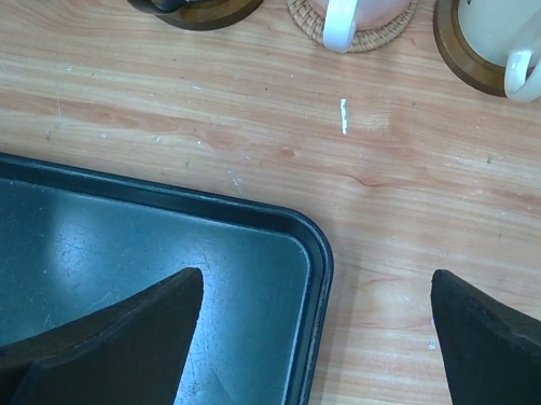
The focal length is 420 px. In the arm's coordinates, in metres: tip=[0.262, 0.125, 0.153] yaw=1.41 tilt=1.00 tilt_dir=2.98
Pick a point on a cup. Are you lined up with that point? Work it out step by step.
Cup: pixel (354, 1)
Going straight down, the gripper lands at: (321, 280)
Error right in the image ≈ 0.017 m
Error up in the image ≈ 0.143 m
Image right, in the arm's axes = (cos(yaw), sin(yaw)) = (cos(1.41), sin(1.41)) = (0.160, 0.987)
Image up, in the arm's axes = (-sin(yaw), cos(yaw)) = (-0.987, 0.160)
Move = error right · image right + error up · image up = 0.017 · (0.160, 0.987) + 0.143 · (-0.987, 0.160) = (-0.138, 0.040) m
New position = tip + move = (0.262, 0.125) + (-0.138, 0.040) = (0.124, 0.165) m
Distance to move = √((-0.138)² + 0.040²) = 0.144 m
Lined up (within 0.02 m)? 0.144 ≥ 0.02, so no
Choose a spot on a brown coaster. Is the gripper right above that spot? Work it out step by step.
Brown coaster: pixel (469, 66)
Going straight down, the gripper lands at: (321, 280)
Error right in the image ≈ 0.103 m
Error up in the image ≈ 0.148 m
Image right, in the arm's axes = (cos(yaw), sin(yaw)) = (cos(1.41), sin(1.41)) = (0.160, 0.987)
Image up, in the arm's axes = (-sin(yaw), cos(yaw)) = (-0.987, 0.160)
Move = error right · image right + error up · image up = 0.103 · (0.160, 0.987) + 0.148 · (-0.987, 0.160) = (-0.130, 0.125) m
New position = tip + move = (0.262, 0.125) + (-0.130, 0.125) = (0.132, 0.250) m
Distance to move = √((-0.130)² + 0.125²) = 0.180 m
Lined up (within 0.02 m)? 0.180 ≥ 0.02, so no
